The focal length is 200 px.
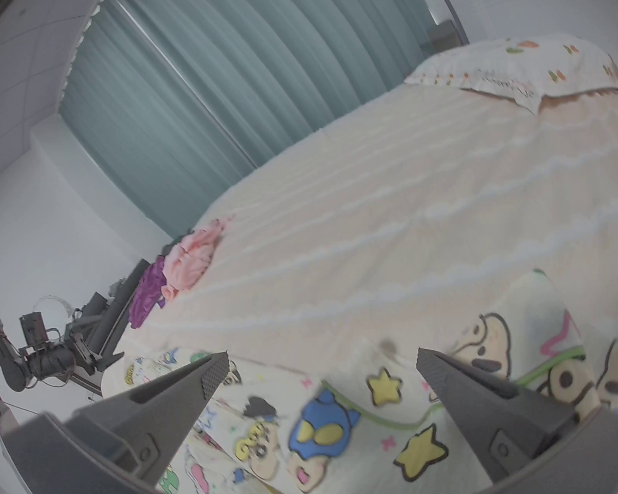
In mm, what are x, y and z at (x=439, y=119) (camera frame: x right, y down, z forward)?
(252, -255, 309)

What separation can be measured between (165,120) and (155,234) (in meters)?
1.437

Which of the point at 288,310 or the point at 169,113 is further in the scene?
the point at 169,113

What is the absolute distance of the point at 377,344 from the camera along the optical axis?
128mm

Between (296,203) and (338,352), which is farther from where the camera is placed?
(296,203)

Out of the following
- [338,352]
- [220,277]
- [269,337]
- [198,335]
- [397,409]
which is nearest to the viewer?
[397,409]

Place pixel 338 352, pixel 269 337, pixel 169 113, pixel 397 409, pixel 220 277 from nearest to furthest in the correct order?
pixel 397 409 < pixel 338 352 < pixel 269 337 < pixel 220 277 < pixel 169 113

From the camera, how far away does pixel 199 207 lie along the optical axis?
79.21 inches

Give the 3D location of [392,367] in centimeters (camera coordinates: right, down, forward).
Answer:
(5.4, 7.8, 11.1)

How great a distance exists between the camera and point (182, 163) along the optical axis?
165.3cm

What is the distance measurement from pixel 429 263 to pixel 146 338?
27.51 inches

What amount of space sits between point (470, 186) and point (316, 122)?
1423 millimetres

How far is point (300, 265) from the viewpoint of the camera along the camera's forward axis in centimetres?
24.9

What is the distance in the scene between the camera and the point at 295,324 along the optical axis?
7.33 inches

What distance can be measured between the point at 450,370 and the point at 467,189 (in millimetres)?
183

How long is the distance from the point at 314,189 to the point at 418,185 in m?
0.223

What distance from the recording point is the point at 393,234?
0.190m

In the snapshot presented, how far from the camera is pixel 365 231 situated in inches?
8.59

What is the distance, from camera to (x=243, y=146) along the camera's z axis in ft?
4.929

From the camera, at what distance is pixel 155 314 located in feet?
1.748

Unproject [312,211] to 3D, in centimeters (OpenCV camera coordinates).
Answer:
(0.6, -5.9, 33.2)

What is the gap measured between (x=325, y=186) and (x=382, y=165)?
0.116 metres

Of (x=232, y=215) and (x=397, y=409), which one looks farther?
(x=232, y=215)
